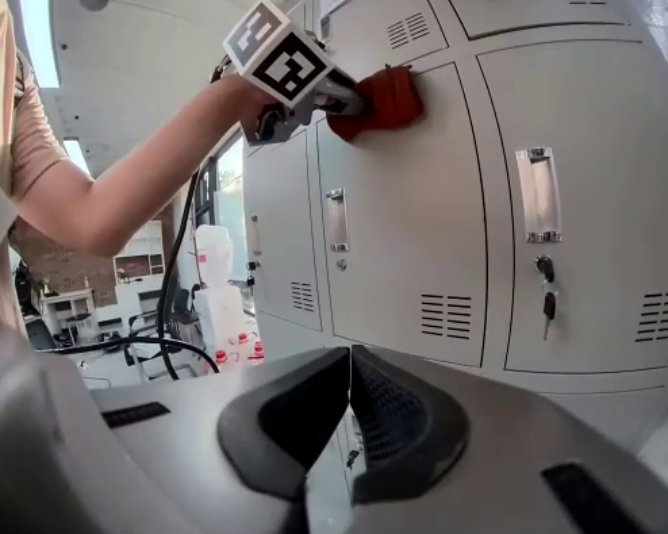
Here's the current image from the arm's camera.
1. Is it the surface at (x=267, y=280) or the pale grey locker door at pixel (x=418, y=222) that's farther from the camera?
The surface at (x=267, y=280) is more distant.
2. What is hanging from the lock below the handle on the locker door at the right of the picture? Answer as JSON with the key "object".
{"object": "keys"}
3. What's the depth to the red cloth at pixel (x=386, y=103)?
214 millimeters.
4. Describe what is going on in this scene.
A person's bare arm reaches across with a hand-held device, which has black and white square markers on it and presses a red cloth against a grey metal locker. The lockers have shiny handles and vent slots, and keys hang from one of the locks. Behind them is a bright room with furniture and windows, and the dark tips of a gripper are in the foreground.
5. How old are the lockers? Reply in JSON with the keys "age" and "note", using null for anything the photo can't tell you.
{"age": null, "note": "The photo doesn't show how old the lockers are."}
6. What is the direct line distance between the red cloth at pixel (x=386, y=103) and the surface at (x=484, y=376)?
Close to 392 millimeters.
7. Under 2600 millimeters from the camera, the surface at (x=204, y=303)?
yes
